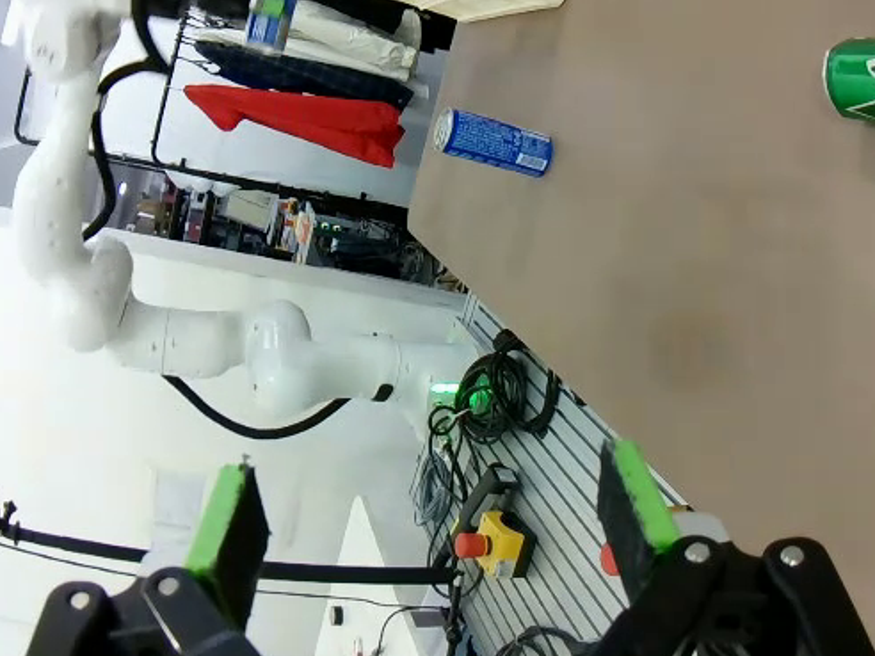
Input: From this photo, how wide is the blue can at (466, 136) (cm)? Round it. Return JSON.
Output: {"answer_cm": 5}
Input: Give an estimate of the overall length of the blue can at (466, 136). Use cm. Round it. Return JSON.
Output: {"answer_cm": 14}
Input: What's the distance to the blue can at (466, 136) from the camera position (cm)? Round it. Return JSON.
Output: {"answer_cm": 69}
